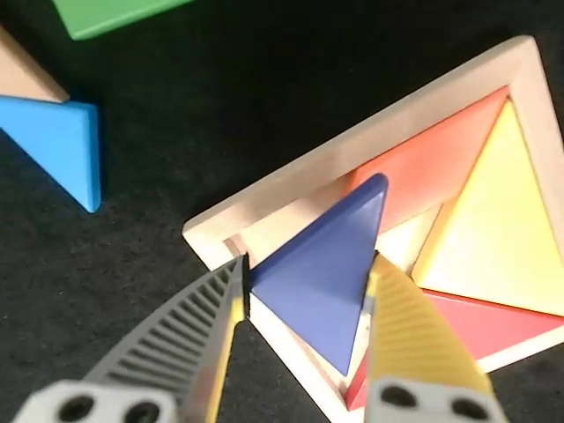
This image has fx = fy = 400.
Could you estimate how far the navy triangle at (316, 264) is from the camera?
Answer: The navy triangle at (316, 264) sits about 4.4 inches away.
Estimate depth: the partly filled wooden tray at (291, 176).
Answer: Around 5.1 inches.
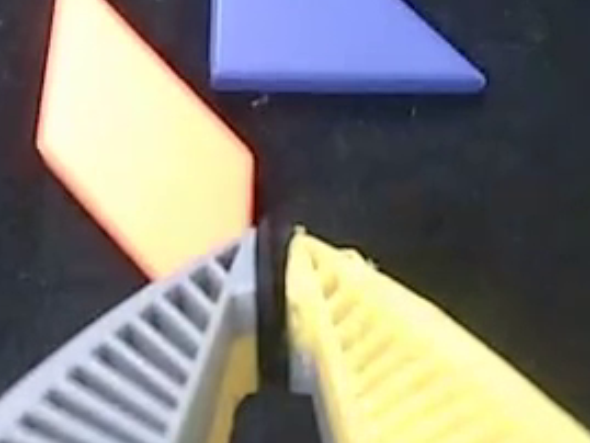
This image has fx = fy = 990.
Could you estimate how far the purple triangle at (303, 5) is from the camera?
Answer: The purple triangle at (303, 5) sits about 7.1 inches away.
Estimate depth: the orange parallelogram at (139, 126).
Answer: Around 6.7 inches.
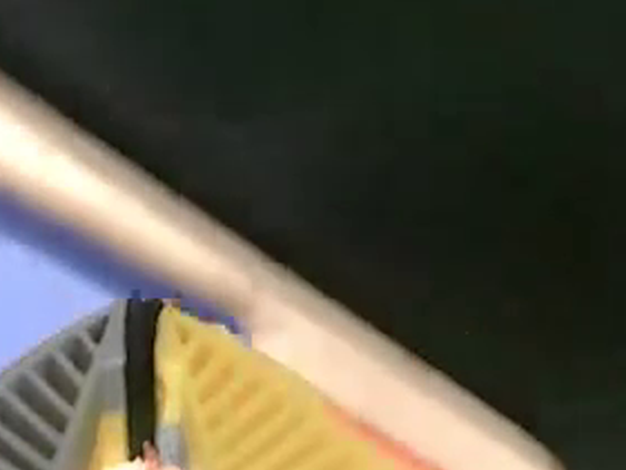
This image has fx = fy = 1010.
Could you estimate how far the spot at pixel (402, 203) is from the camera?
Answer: The spot at pixel (402, 203) sits about 5.6 inches away.
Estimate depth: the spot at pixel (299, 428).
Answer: Around 4.3 inches.
